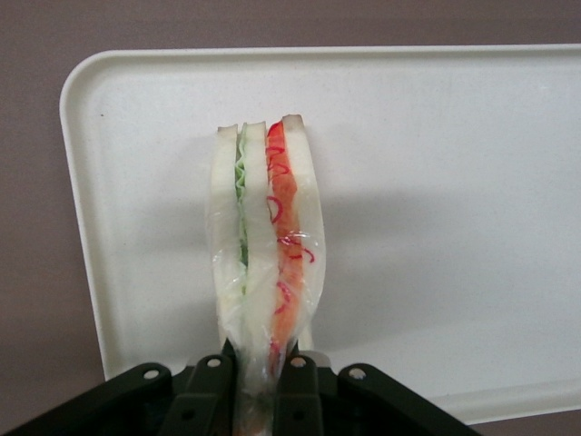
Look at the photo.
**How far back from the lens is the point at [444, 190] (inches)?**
Around 9.4 inches

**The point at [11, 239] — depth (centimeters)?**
Around 21.2 centimeters

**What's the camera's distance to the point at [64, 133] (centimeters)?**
Around 19.2 centimeters

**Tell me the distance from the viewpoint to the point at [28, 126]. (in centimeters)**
Around 20.2 centimeters

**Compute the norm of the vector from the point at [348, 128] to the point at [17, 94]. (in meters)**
Around 0.192 meters

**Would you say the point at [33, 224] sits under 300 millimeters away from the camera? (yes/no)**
Yes

